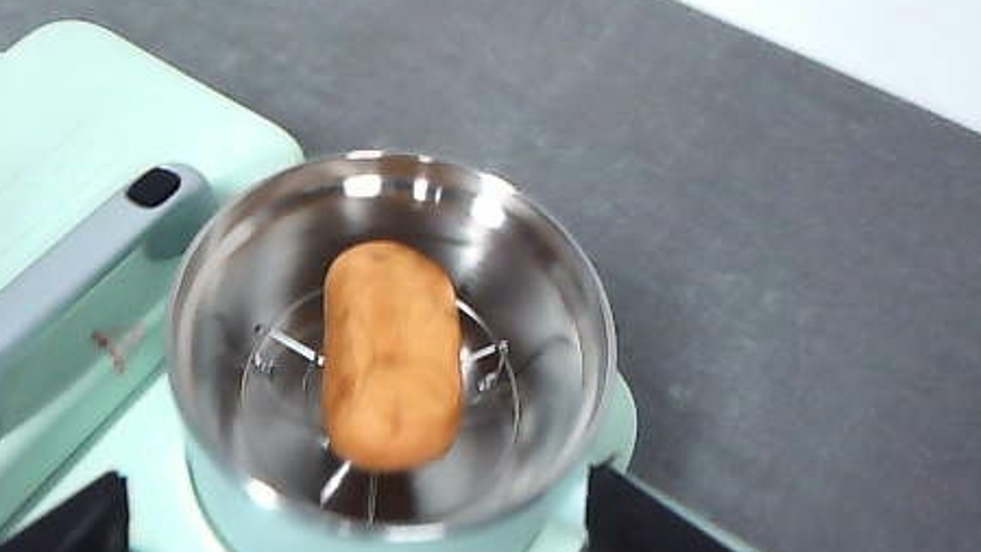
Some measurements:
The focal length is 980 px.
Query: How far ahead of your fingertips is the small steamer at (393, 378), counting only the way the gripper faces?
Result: Still 19.1 centimeters.
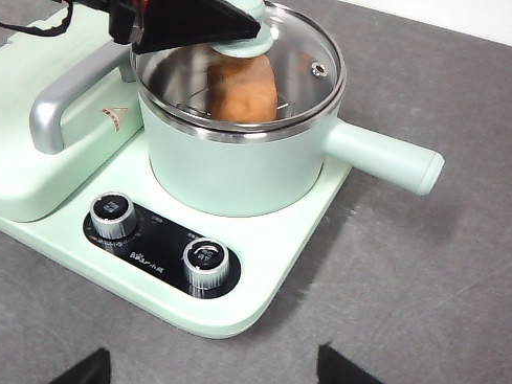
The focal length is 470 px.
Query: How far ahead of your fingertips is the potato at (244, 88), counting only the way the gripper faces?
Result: Still 26.4 centimeters.
